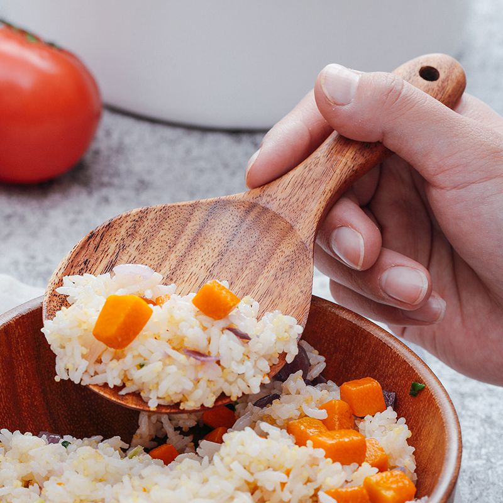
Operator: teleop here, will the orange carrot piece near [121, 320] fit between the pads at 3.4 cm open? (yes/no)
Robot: Yes
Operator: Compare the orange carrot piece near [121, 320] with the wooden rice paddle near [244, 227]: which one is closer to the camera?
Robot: The orange carrot piece
